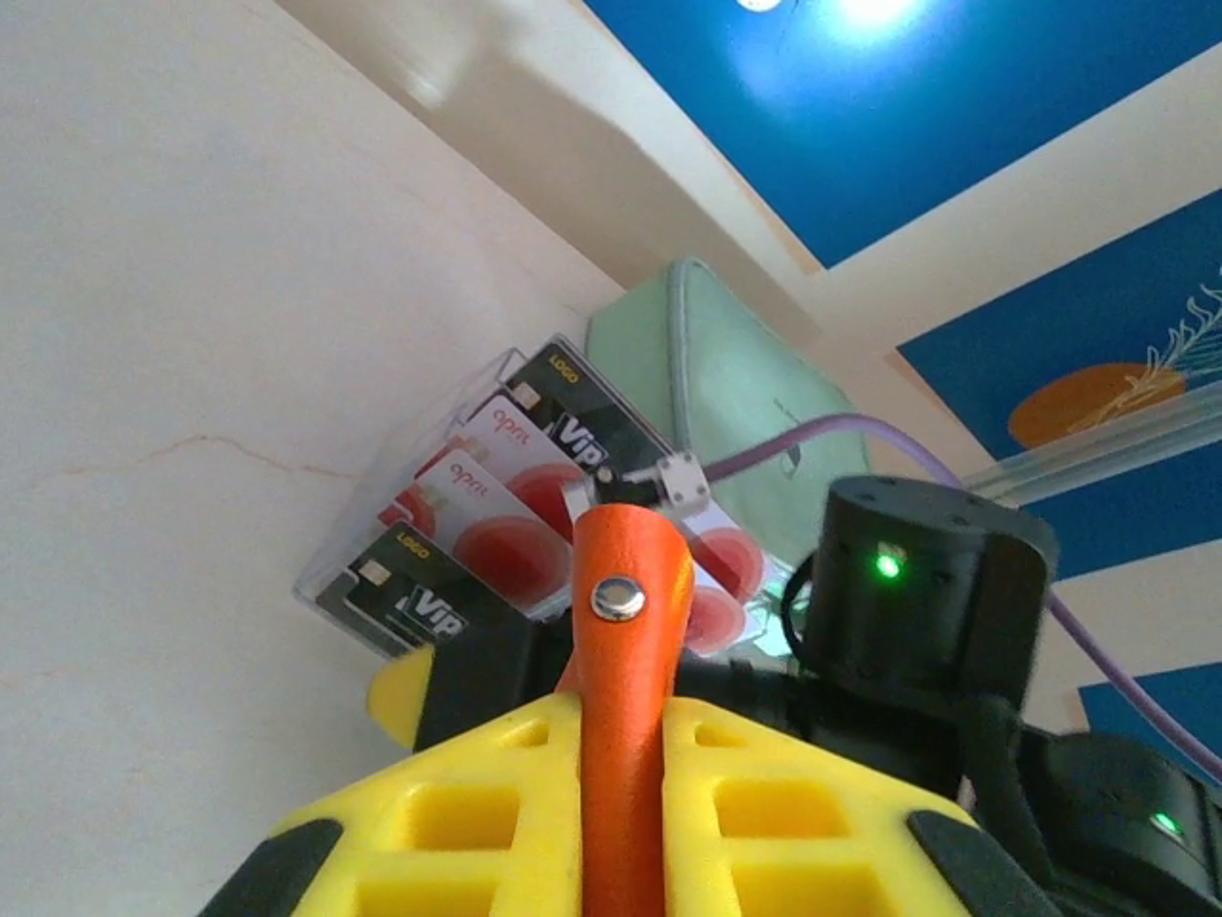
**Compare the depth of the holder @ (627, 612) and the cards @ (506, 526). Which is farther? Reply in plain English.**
Looks like the cards.

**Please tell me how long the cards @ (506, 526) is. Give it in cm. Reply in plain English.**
Best guess, 8.1 centimetres.

